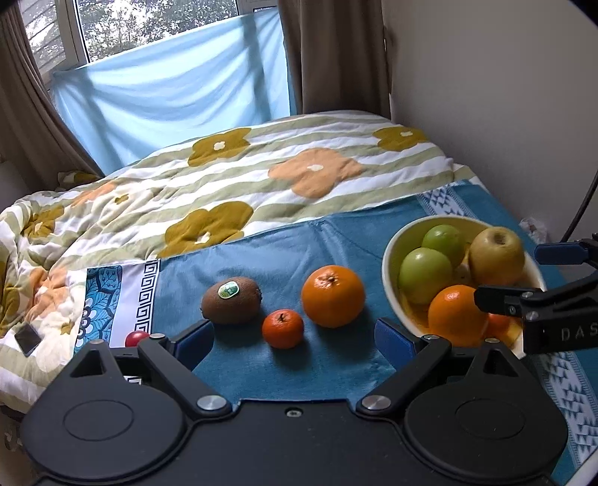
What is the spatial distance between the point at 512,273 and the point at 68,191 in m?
1.62

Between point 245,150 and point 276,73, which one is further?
point 276,73

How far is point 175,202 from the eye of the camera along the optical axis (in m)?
0.86

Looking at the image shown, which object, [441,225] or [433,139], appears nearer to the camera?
[441,225]

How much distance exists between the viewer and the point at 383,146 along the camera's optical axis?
0.93m

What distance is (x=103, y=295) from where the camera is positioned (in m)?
0.34

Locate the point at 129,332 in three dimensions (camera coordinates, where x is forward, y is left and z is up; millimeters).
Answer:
(294, 203, -90)

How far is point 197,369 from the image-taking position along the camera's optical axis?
0.840 feet

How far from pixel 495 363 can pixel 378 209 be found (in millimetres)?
338

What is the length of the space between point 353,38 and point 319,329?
1473mm

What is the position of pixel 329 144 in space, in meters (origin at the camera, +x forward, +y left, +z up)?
(0.969, -0.129, 0.428)

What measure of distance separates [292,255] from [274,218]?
39.1 centimetres

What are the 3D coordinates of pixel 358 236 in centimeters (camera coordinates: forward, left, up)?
(35.8, -8.4, 3.0)

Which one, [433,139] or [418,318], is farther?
[433,139]

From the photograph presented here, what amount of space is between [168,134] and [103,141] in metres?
0.41

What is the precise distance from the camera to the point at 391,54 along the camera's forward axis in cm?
108.2

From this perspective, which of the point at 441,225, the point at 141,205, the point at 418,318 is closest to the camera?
the point at 418,318

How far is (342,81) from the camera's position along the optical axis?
1.25 metres

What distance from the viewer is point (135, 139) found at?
1302mm

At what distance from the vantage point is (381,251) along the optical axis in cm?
33.6

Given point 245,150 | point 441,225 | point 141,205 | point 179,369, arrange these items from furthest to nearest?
point 245,150 > point 141,205 > point 441,225 > point 179,369

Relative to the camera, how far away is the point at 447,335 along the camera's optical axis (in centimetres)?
21.0

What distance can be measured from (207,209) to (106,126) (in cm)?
109.9
